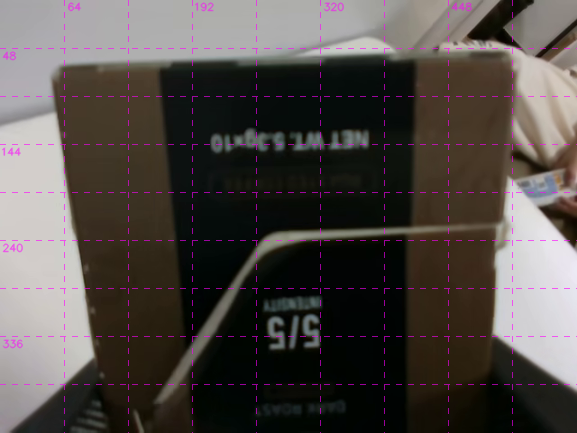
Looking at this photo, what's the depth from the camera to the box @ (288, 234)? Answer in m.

0.070

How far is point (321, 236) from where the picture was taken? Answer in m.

0.070

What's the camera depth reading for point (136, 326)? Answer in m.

0.073

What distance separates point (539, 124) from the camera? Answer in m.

0.897

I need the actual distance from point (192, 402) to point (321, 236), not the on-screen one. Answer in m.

0.036

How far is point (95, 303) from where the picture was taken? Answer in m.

0.072

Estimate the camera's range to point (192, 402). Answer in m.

0.076

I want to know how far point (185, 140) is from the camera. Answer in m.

0.066

